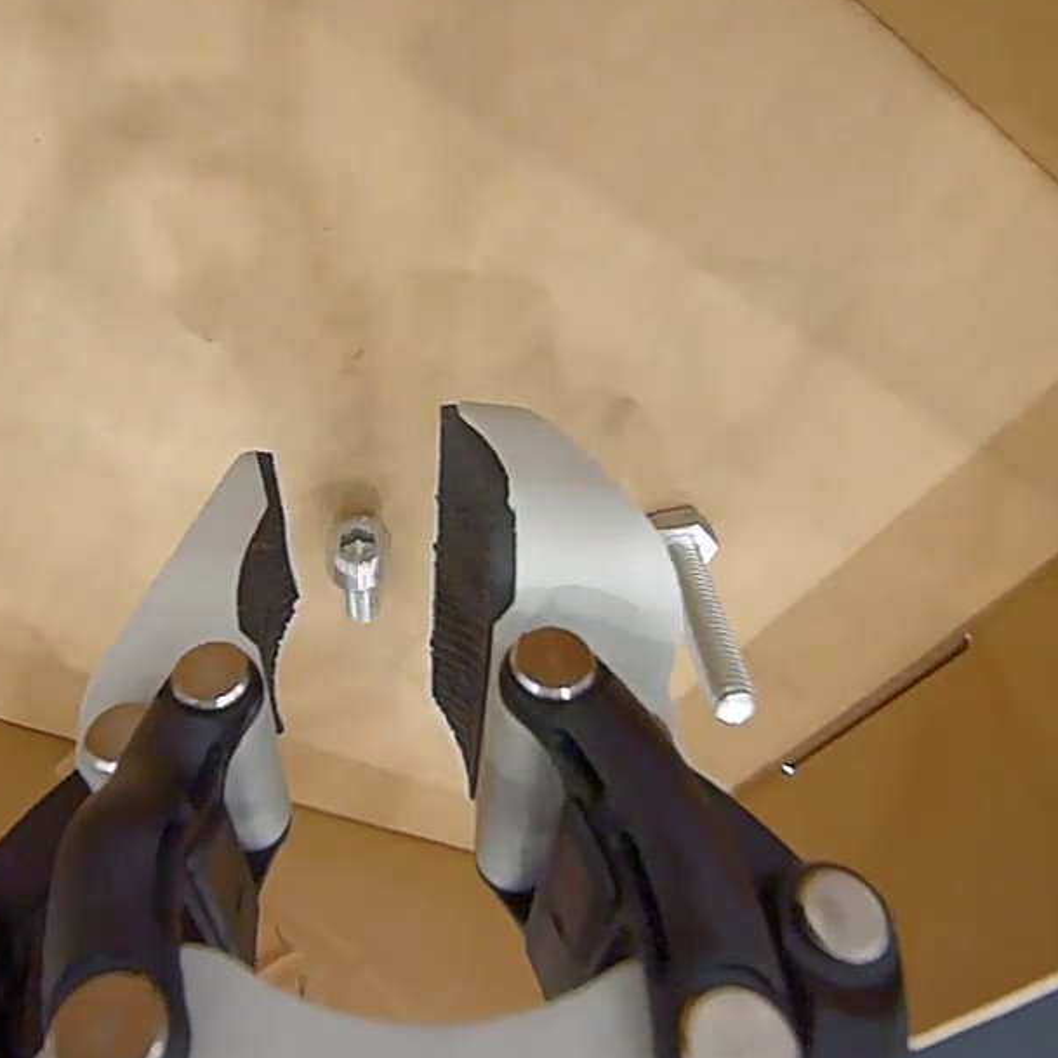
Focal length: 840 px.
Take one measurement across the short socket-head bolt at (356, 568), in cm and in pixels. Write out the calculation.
Physical span ≈ 2.1 cm
Endpoints: (351, 619), (362, 515)
Span in the image = √((362 − 351)² + (619 − 515)²) = 105 px
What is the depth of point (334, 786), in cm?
21.0
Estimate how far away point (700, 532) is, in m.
0.15
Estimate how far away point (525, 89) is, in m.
0.11
